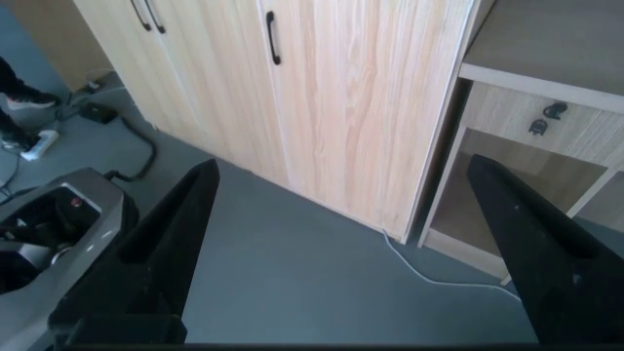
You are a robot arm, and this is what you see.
Guess how far the cabinet doors located at (361, 88) is from the lens. (Unit: inches) Leave out the unit.
26.9
Where in the image do you see a grey floor, and how far from the camera (in inches)?
(312, 263), 39.5 inches
Say which is nearer to the lens: the point at (428, 117) or the point at (280, 113).
point at (428, 117)
